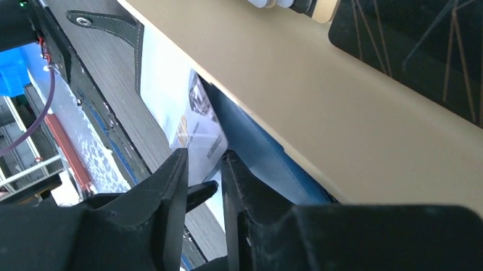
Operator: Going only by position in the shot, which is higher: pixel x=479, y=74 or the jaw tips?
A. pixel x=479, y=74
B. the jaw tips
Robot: A.
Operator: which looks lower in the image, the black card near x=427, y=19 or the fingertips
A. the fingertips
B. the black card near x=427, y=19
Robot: A.
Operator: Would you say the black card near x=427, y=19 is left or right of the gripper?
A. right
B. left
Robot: A.
